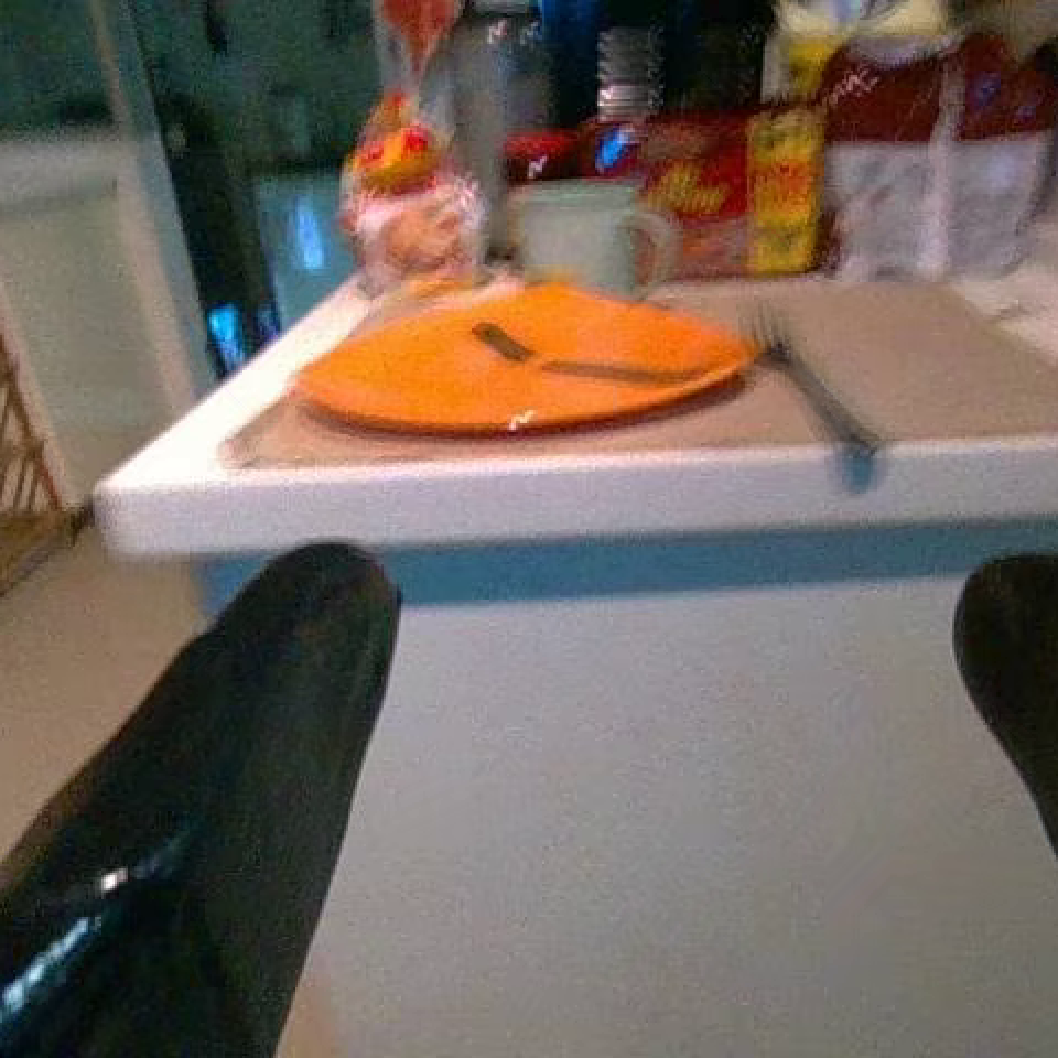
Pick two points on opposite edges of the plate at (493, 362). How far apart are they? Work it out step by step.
Real span: about 23.5 cm
Edge pixels: (293, 385), (738, 335)
Span in pixels = sqrt((738 - 293)^2 + (385 - 335)^2) = 448 px
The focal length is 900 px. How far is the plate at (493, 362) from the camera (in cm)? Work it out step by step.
Distance from the camera = focal length * real span / span in pixels = 900 * 23.5 / 448 = 47.2 cm
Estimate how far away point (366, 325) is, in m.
0.611
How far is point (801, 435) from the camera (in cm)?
38.9
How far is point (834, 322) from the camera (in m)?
0.568
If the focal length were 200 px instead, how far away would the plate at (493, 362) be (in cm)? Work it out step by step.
Distance from the camera = focal length * real span / span in pixels = 200 * 23.5 / 448 = 10.5 cm
